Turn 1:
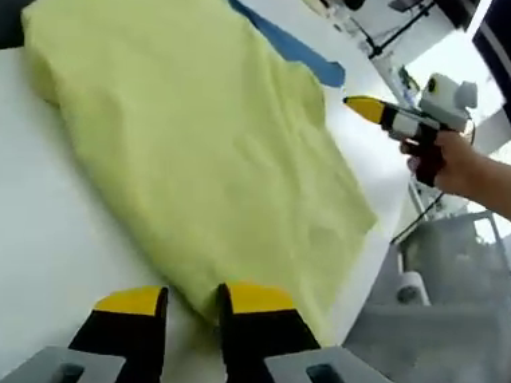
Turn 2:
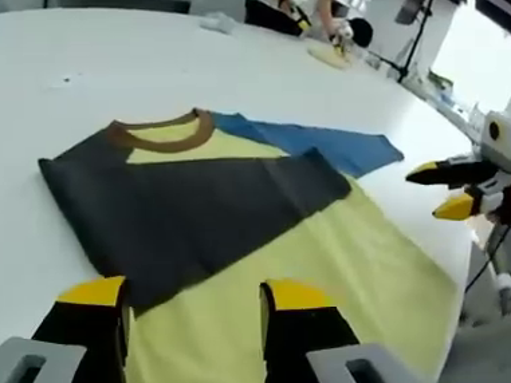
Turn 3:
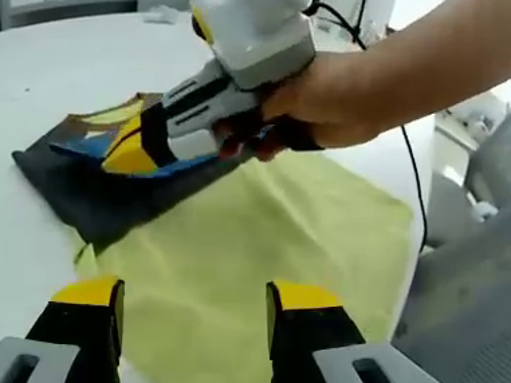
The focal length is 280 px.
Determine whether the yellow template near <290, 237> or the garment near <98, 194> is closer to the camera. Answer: the garment
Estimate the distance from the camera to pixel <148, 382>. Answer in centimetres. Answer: 14.6 cm
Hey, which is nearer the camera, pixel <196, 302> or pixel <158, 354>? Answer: pixel <158, 354>
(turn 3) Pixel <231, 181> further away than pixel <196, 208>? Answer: yes
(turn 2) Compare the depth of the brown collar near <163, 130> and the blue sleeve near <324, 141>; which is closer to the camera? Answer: the brown collar
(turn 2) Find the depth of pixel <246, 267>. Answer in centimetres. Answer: 22.8 cm
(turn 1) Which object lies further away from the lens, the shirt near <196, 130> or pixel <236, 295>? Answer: the shirt near <196, 130>
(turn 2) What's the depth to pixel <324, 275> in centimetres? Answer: 25.0 cm
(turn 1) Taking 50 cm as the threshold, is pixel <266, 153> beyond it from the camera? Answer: no
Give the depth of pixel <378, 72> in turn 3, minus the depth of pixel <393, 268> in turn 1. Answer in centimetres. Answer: -91.5 cm
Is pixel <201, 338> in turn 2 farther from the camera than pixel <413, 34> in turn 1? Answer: no
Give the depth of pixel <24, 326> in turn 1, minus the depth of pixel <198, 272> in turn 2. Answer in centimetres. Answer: -13.2 cm
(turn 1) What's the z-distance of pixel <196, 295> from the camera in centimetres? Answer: 12.8 cm
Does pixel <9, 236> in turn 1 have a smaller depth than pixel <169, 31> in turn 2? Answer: yes
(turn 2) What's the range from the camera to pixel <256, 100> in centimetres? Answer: 48.8 cm
